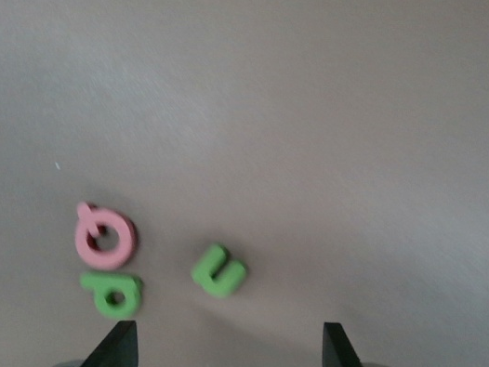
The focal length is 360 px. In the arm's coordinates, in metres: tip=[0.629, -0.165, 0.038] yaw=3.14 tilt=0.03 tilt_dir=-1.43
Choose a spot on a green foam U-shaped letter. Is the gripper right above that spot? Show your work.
Green foam U-shaped letter: pixel (219, 270)
Where the gripper would land: (234, 312)
Offset right in the picture: about -0.008 m
Offset up in the picture: about 0.025 m
Picture right, in the arm's axes = (cos(yaw), sin(yaw)) = (cos(3.14), sin(3.14)) = (-1.000, 0.002)
Picture up, in the arm's axes = (-sin(yaw), cos(yaw)) = (-0.002, -1.000)
Move = offset right * picture right + offset up * picture up = -0.008 * (-1.000, 0.002) + 0.025 * (-0.002, -1.000) = (0.008, -0.025) m
New position = tip + move = (0.629, -0.165) + (0.008, -0.025) = (0.637, -0.190) m
Distance to move = sqrt(0.008^2 + (-0.025)^2) = 0.026 m
Lined up (within 0.02 m)? 0.026 >= 0.02, so no
